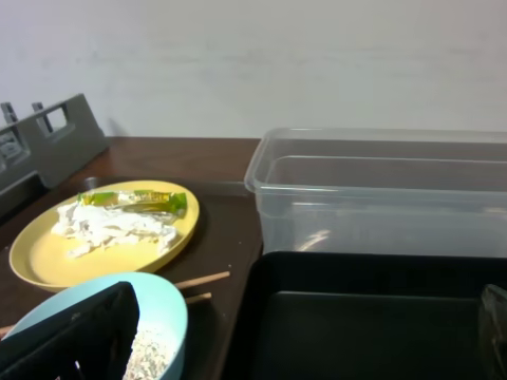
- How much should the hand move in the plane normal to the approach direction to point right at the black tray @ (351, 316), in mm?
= right 40 / down 147
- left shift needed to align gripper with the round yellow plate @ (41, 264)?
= yes
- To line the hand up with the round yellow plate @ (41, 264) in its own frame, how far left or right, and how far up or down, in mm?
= left 265 / down 142
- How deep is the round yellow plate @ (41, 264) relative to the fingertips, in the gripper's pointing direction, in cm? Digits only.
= 20.7
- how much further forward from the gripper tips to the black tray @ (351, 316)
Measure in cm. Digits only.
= 14.6
